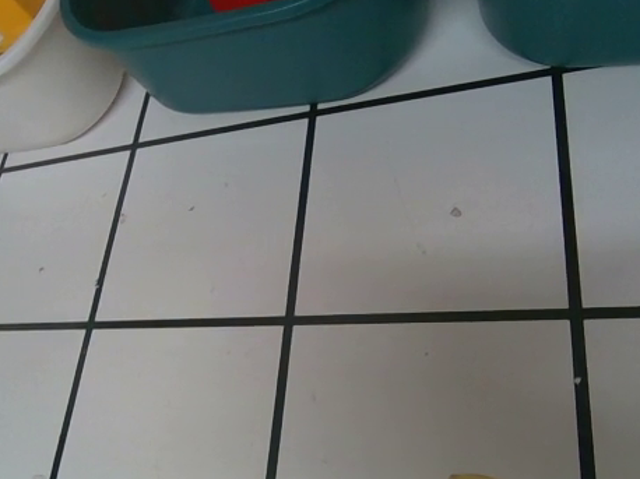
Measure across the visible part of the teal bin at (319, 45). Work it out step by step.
True size ~ 13.9 cm
Edges: (80, 39), (417, 39)
Size in pixels = 417 - 80 = 337 px
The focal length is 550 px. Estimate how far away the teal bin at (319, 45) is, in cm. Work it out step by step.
Depth = focal length * true size / size in pixels = 550 * 13.9 / 337 = 22.7 cm
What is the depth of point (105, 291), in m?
0.260
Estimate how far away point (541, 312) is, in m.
0.181
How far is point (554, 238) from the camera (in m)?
0.188
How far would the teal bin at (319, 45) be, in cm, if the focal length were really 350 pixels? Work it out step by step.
Depth = focal length * true size / size in pixels = 350 * 13.9 / 337 = 14.4 cm
